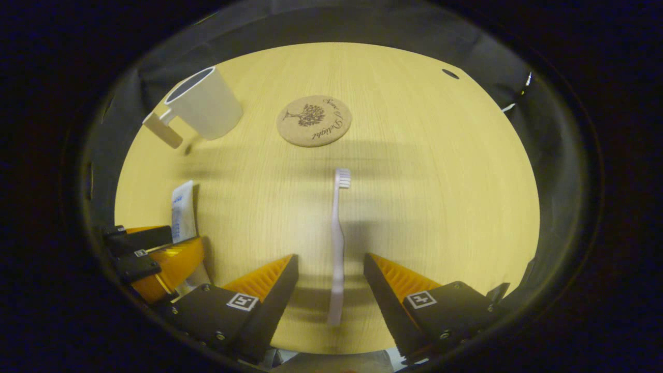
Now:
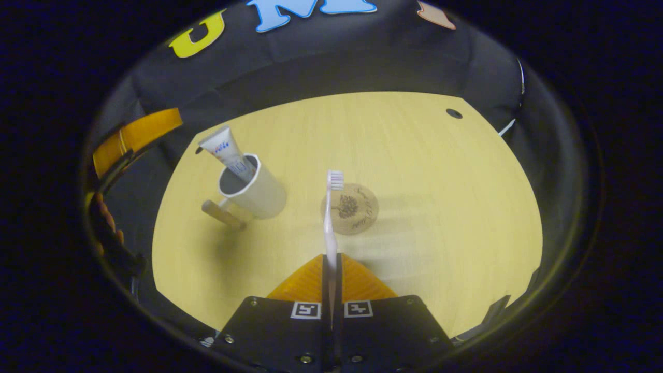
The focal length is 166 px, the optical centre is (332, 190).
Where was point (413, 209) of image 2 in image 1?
[396, 132]
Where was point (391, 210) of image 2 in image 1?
[368, 129]
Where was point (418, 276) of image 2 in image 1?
[402, 222]
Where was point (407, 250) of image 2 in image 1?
[388, 181]
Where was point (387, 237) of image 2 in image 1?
[359, 158]
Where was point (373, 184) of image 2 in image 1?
[348, 103]
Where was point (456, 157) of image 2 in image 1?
[450, 102]
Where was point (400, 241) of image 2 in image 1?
[378, 166]
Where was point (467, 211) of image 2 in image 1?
[465, 153]
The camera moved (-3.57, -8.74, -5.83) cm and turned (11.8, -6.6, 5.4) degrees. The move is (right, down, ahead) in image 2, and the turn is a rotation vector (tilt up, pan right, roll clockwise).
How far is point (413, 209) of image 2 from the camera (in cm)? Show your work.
Match in image 1: (396, 132)
Lens distortion: too large to triangulate
Depth by eye: about 25.2 cm
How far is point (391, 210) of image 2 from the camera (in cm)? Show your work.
Match in image 1: (368, 129)
Lens distortion: too large to triangulate
Depth by eye: about 25.9 cm
